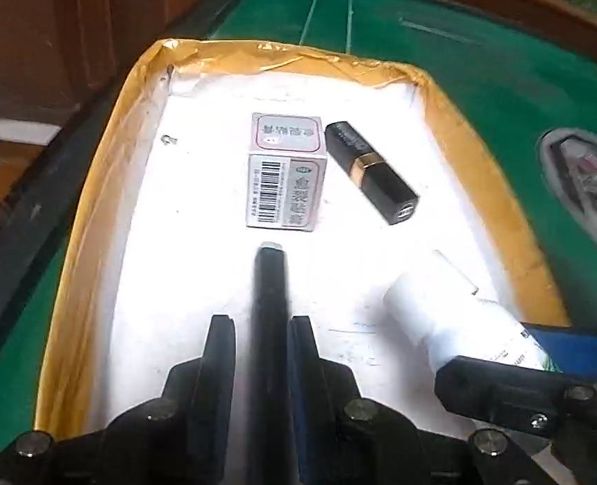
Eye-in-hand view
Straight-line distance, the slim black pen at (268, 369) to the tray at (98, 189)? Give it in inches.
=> 3.9 in
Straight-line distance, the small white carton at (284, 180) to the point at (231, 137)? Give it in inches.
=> 2.8 in
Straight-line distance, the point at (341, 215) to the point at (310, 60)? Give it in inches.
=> 4.5 in
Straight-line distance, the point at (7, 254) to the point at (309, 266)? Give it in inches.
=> 5.5 in
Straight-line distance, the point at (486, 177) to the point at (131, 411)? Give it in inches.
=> 7.5 in
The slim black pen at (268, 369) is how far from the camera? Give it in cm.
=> 13.9 cm
